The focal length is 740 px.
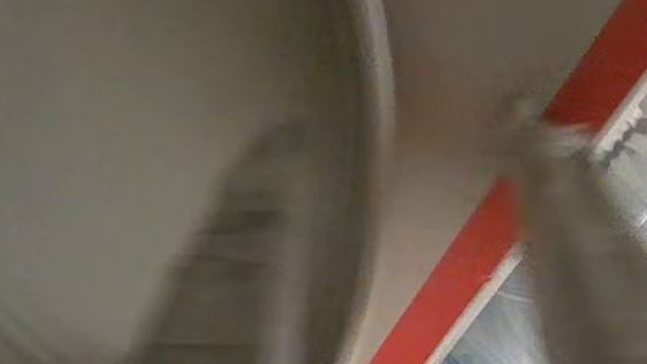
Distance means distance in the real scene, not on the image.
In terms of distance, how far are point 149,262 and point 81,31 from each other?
0.058m

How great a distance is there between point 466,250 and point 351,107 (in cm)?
3.4

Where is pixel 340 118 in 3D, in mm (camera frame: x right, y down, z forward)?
(3, -12, 142)

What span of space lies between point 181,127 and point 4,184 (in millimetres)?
66

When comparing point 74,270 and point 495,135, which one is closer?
point 495,135

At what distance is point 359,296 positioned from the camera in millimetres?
146

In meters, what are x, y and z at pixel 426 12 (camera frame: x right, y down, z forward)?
(0.018, -0.029, 0.124)

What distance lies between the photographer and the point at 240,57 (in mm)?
157

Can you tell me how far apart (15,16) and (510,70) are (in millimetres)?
130

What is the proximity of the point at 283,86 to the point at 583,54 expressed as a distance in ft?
0.204

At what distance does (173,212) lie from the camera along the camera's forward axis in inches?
6.96

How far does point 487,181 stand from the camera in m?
0.127

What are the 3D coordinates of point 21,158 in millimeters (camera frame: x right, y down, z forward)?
(-80, -6, 200)

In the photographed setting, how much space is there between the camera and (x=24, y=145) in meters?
0.198

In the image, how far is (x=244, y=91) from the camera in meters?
0.158

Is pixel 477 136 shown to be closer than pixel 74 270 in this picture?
Yes

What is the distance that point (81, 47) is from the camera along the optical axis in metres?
0.180

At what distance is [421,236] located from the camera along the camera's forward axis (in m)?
0.137

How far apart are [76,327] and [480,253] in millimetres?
119

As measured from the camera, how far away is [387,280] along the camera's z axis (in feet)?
0.470
